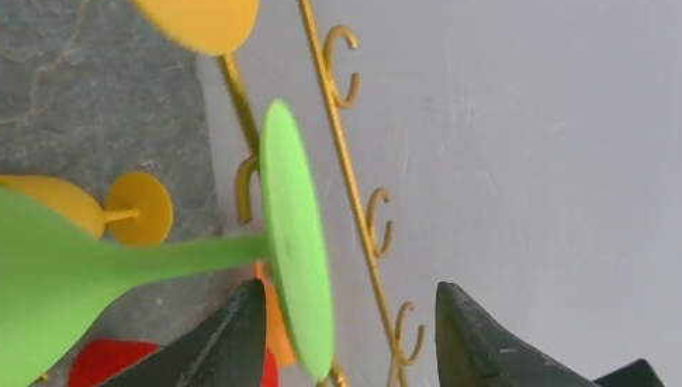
1. How far back is the spot at column 425, row 294 relative to the spot at column 103, row 363, as seen by the camera?
A) 2.4 in B) 4.6 in C) 1.2 in D) 9.2 in
D
2. What's the additional depth of the spot at column 535, row 2 compared with the spot at column 241, row 296?
A) 21.9 in B) 58.7 in C) 35.8 in D) 13.3 in
A
3. How much distance separates the camera from the spot at column 606, row 162?
A) 26.9 in B) 52.5 in C) 102.5 in
A
4. What distance separates the spot at column 378, row 37 from the camera?
A) 29.4 in B) 15.9 in
A
